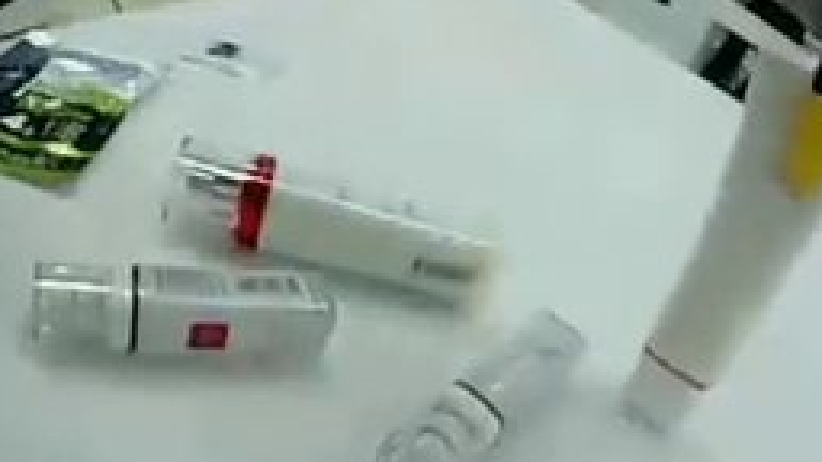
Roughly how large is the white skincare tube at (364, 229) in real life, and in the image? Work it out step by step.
Actual size: about 16.2 cm
Endpoints: (174, 182), (495, 262)
Size in the image = sqrt((495 - 174)^2 + (262 - 182)^2) = 331 px
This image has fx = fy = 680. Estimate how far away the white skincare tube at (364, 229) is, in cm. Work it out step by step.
Distance from the camera = focal length * actual size / size in the image = 680 * 16.2 / 331 = 33.3 cm
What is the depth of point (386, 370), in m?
0.297
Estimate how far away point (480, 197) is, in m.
0.435
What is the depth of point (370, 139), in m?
0.447
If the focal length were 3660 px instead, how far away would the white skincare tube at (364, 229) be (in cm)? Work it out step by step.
Distance from the camera = focal length * actual size / size in the image = 3660 * 16.2 / 331 = 179.1 cm
